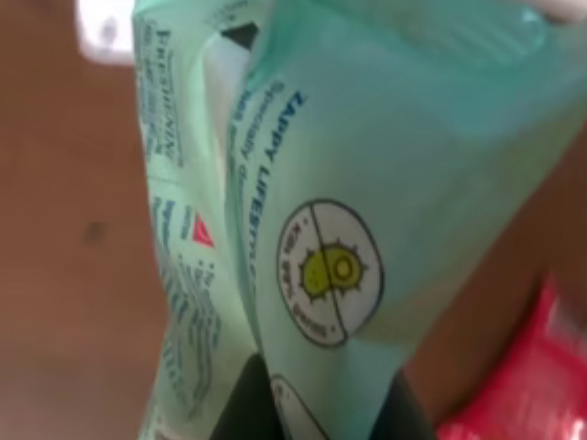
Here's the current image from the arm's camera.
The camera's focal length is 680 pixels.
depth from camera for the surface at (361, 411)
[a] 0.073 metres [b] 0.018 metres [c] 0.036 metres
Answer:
a
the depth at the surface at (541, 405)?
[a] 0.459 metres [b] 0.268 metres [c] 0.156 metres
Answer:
a
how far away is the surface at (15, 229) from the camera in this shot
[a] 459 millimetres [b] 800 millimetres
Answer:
a
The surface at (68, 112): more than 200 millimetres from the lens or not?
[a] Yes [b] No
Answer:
a
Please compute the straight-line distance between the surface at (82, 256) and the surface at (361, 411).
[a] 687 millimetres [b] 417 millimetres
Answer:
b
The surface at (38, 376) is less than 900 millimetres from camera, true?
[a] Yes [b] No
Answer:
a
